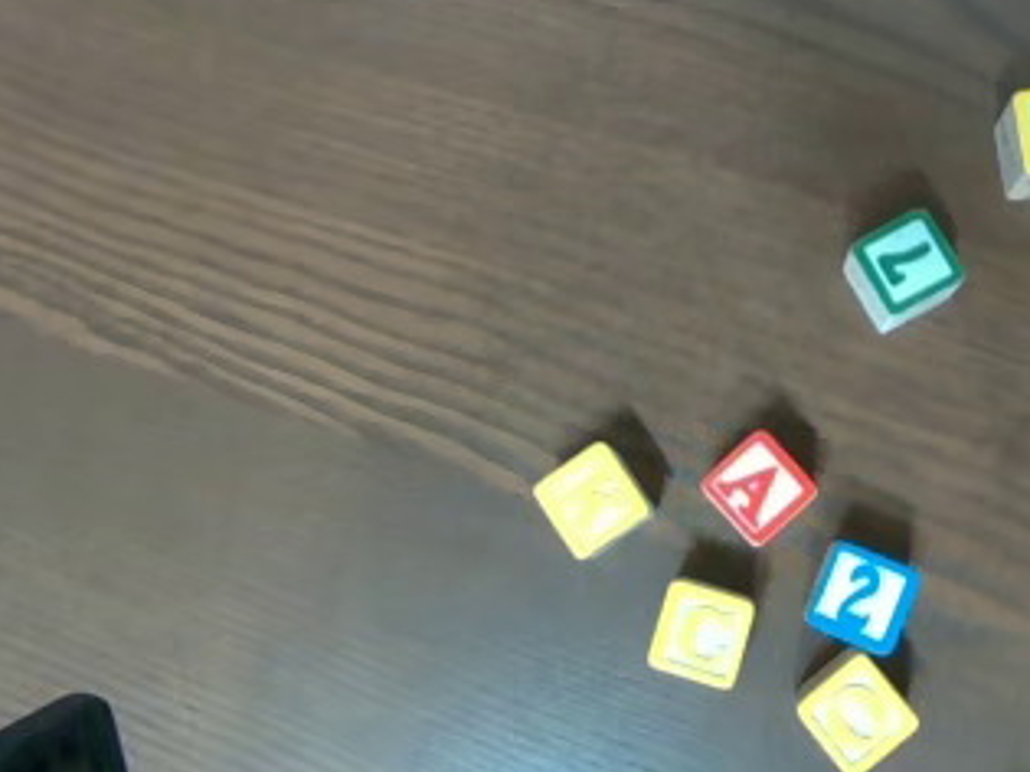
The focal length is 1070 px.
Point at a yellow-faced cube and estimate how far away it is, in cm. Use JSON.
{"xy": [855, 711], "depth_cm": 34.7}
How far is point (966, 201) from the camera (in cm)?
39.7
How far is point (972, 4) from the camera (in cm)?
40.8
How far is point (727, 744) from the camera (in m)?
0.378
